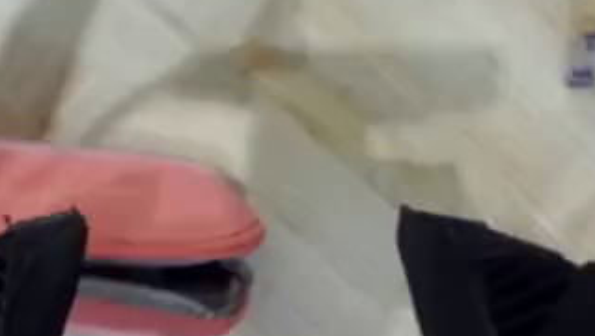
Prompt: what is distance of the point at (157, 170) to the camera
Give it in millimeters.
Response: Depth: 324 mm.

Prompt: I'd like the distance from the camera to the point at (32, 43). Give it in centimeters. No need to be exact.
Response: 34 cm from the camera.

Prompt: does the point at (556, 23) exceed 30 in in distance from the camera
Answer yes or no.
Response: no

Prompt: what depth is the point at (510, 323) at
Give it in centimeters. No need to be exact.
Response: Close to 14 cm.

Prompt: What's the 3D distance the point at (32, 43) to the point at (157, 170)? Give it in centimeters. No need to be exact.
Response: Somewhere around 10 cm.

